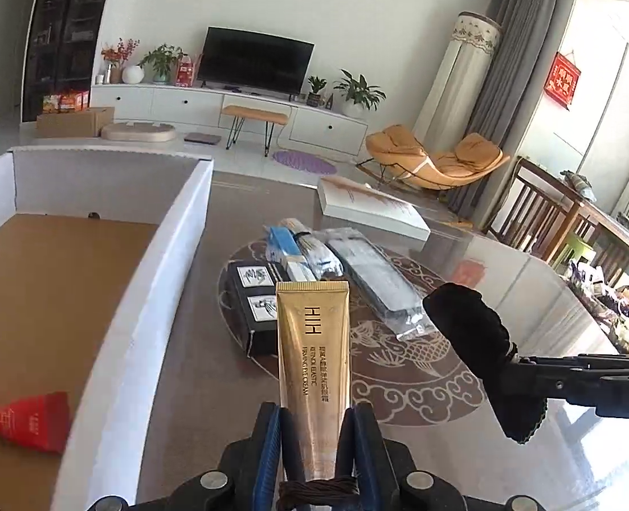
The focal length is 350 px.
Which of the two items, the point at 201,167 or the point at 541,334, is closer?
the point at 201,167

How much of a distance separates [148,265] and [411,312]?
1.014ft

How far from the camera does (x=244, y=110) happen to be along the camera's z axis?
2.590 meters

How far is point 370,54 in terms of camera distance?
271.9cm

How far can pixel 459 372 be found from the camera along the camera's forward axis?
357 mm

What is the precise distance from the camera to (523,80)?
215.8 centimetres

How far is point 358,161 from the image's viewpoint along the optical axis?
3046 mm

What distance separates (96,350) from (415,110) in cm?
327.9

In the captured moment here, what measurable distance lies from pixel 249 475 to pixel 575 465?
424 mm

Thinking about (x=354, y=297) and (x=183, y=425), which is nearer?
(x=183, y=425)

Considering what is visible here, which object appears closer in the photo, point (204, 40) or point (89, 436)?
point (89, 436)

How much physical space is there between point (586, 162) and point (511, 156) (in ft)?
3.004

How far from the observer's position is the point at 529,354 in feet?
1.435

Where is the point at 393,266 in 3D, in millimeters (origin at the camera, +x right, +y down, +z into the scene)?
(112, 14, 489)

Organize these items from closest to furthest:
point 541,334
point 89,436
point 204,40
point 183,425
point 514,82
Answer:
point 89,436 < point 183,425 < point 541,334 < point 514,82 < point 204,40

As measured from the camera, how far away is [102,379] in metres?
0.132

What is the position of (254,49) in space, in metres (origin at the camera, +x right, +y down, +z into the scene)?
(-0.488, -1.783, 2.592)

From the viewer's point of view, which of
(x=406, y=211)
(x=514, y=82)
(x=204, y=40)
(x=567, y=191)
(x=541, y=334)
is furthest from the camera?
(x=204, y=40)

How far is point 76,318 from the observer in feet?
0.890

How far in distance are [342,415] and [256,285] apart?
22.8 centimetres

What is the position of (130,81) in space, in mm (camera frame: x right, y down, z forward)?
(-1537, -1587, 2481)

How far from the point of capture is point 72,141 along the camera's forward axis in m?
2.201

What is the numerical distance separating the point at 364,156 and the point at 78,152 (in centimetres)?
285.1
